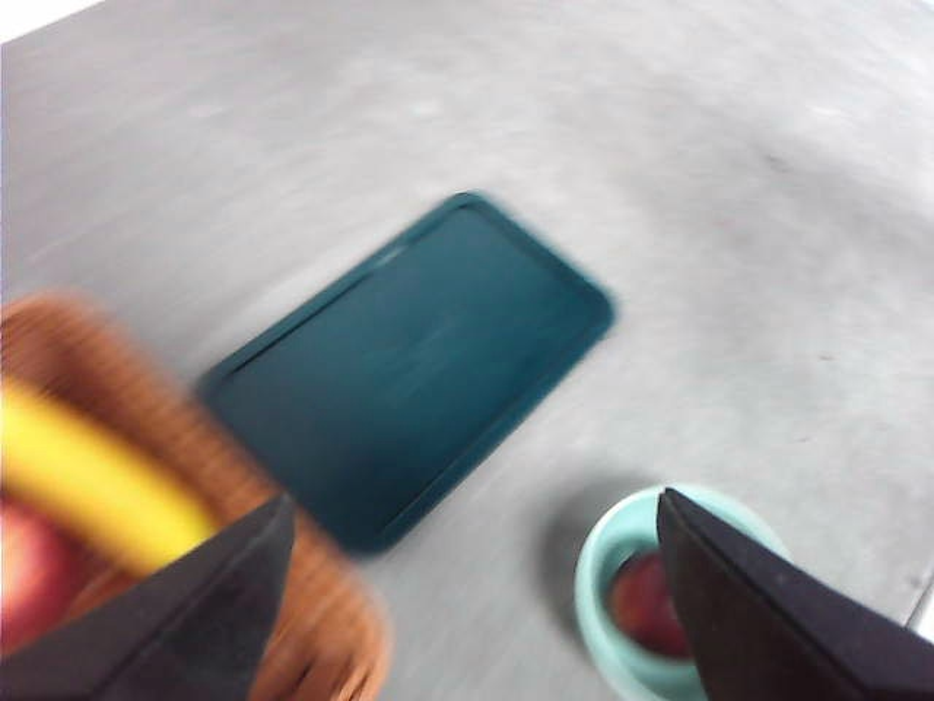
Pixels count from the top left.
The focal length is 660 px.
The sideways correction needed to align the end effector with the bowl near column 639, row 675 is 88 mm to the right.
The TCP, moving up or down in the tool frame to center on the bowl, needs to go 224 mm down.
Between the banana and the wicker basket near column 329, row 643, the end-of-arm tool is nearest to the wicker basket.
The forward offset of the bowl from the gripper's fingertips along the approach axis is 176 mm.
